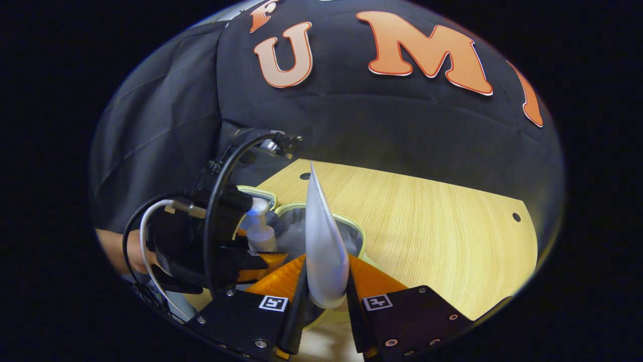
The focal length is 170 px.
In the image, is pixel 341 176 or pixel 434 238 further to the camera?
pixel 341 176

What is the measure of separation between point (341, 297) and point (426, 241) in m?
0.319

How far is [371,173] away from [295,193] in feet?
0.959

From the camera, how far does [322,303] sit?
0.090 meters

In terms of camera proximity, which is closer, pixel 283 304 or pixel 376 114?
pixel 283 304

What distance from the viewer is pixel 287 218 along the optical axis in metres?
0.355

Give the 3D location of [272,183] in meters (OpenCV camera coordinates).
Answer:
(-0.197, -0.009, 0.605)

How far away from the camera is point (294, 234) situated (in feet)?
1.140

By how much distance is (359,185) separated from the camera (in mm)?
532

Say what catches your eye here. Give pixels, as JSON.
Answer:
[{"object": "tube", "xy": [324, 251]}]

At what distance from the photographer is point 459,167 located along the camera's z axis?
39.8 centimetres

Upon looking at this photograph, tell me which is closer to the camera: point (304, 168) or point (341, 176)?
point (341, 176)

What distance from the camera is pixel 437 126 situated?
35.8 centimetres

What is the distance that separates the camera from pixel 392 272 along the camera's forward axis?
0.843 ft

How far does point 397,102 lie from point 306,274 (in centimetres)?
49.3

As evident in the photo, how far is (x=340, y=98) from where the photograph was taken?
45.1cm

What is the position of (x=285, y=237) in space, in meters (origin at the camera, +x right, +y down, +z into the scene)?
(-0.084, 0.132, 0.338)

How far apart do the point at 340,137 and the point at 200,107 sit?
67.9 cm
